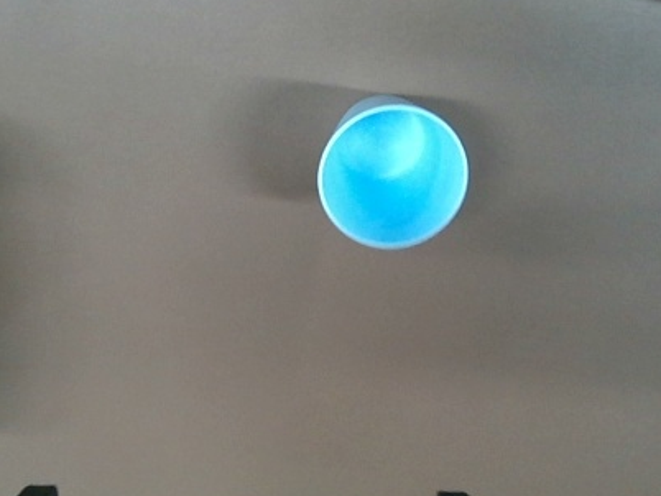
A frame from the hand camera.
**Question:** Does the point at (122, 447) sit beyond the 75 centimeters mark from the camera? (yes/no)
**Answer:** No.

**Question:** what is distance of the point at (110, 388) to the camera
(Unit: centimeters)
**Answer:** Approximately 48.7 centimeters.

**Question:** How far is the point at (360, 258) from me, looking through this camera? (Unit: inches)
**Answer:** Approximately 17.6 inches.

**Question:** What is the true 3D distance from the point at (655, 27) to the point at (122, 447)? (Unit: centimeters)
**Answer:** Approximately 48.2 centimeters.

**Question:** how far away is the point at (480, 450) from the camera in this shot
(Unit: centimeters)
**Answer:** Approximately 51.8 centimeters.

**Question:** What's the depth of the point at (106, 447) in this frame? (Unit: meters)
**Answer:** Approximately 0.512 meters.

